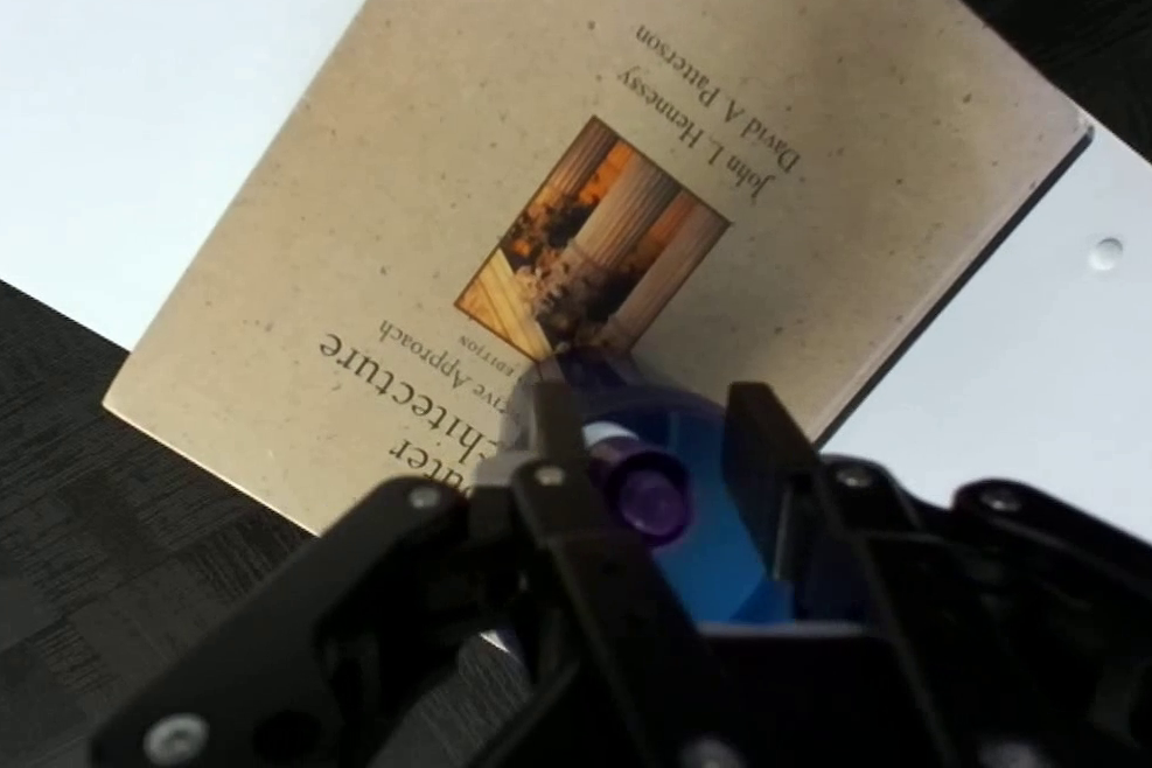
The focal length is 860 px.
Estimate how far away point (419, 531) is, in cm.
11.1
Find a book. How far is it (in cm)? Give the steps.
Location: (664, 145)
Endpoints: (328, 58), (846, 406)
Size in pixels = √((846 - 328)² + (406 - 58)²) = 624 px
True size ≈ 18.8 cm
Depth = focal length · true size / size in pixels = 860 · 18.8 / 624 = 25.9 cm
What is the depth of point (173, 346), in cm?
25.4
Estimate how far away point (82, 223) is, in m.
0.335
